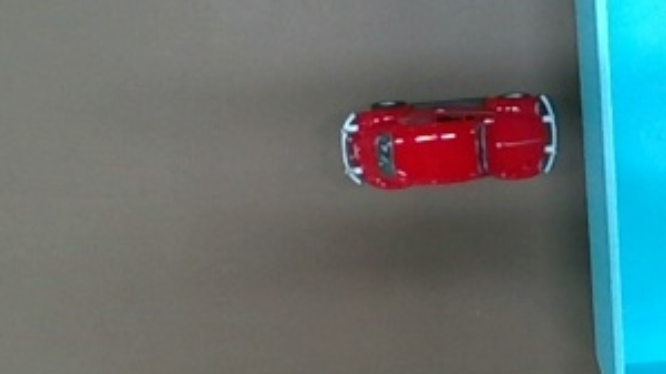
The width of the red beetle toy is 4 cm.
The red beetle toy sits 44 cm from the camera.
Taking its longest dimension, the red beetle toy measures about 11 cm.
